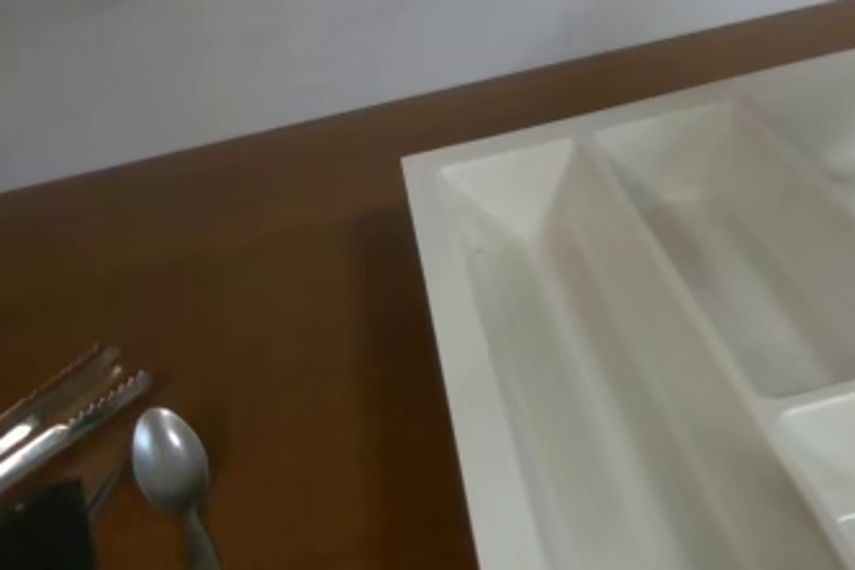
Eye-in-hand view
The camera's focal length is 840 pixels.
Q1. does the gripper need to shift left to line up with the spoon
Options: No | Yes
A1. Yes

Q2. Along the line the hand is pointing, how far ahead of the fingertips does the spoon lie?
Options: 121 millimetres | 262 millimetres | 178 millimetres
A2. 178 millimetres

